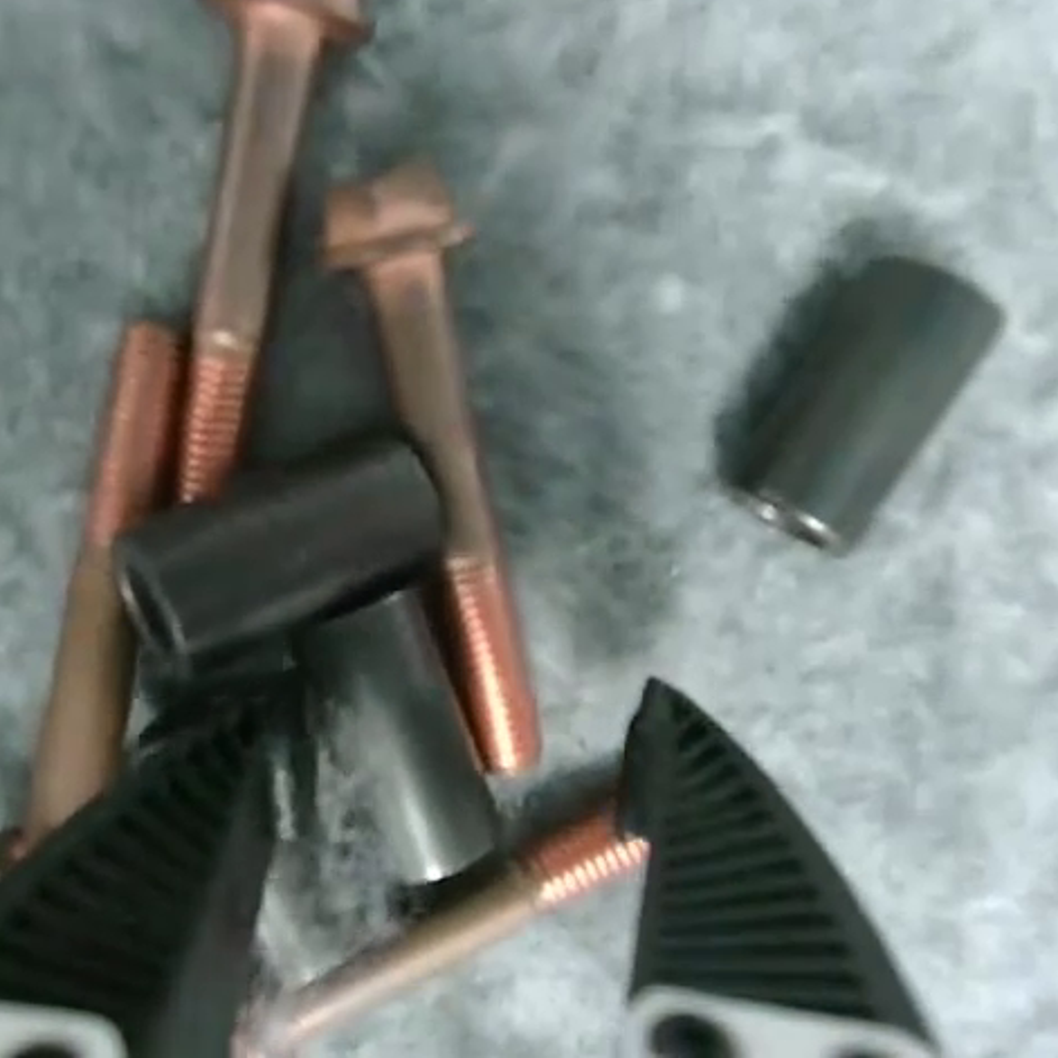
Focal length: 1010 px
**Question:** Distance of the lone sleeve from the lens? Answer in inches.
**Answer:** 4.6 inches

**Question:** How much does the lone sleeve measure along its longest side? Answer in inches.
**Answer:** 1.4 inches

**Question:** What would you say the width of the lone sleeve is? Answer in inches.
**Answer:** 0.8 inches

